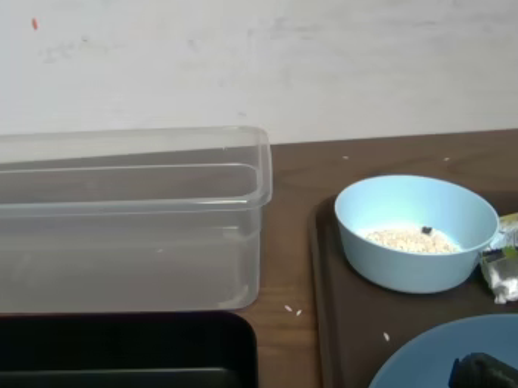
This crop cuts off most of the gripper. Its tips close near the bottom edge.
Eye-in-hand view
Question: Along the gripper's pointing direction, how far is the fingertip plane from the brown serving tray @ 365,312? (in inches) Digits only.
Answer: 8.2

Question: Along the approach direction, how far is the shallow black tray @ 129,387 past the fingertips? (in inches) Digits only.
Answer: 5.9

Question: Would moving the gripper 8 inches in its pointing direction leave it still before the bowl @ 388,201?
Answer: yes

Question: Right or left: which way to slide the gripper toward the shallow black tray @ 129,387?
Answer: left

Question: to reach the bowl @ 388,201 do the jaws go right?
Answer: yes

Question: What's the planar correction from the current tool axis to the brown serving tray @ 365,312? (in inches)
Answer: right 4.0; down 5.7

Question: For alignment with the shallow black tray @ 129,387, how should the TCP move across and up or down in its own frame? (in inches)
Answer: left 2.4; down 6.2

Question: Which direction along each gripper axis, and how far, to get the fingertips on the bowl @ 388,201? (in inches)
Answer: right 5.6; down 4.1; forward 12.2

